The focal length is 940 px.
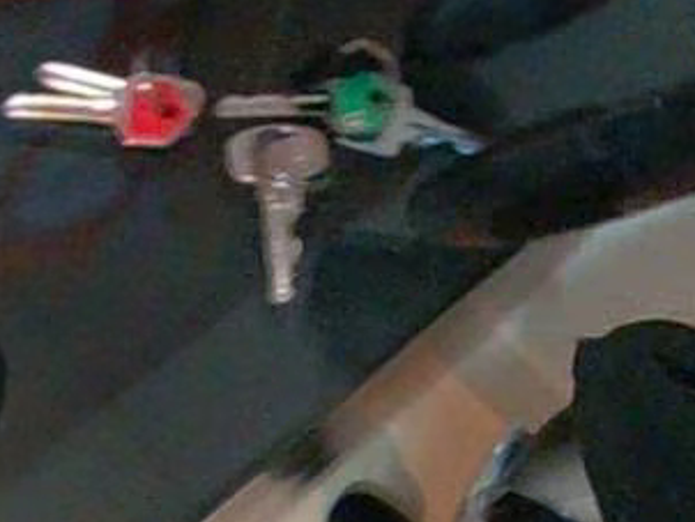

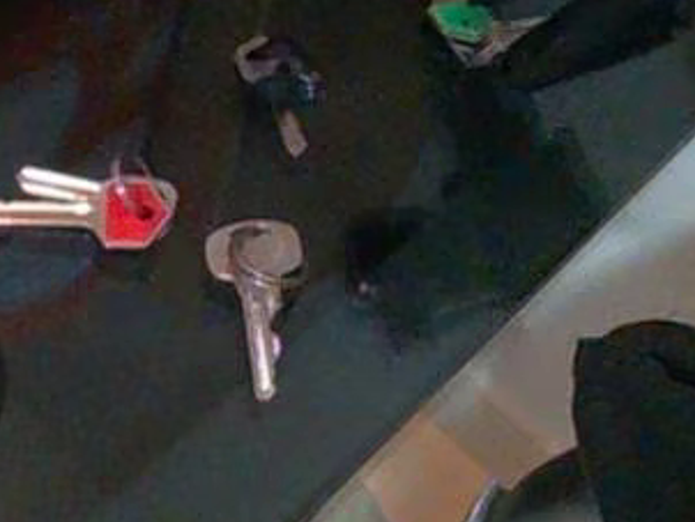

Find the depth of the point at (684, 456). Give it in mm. about 86 mm
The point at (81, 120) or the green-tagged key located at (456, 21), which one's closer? the point at (81, 120)
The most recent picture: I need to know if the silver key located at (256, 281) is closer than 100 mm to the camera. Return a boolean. false
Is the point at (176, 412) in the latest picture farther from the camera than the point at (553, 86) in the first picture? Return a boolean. false
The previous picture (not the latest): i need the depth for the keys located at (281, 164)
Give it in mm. about 256 mm
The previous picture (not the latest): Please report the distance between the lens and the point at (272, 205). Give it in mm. about 251 mm
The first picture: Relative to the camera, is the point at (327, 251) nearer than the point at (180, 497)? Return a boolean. false
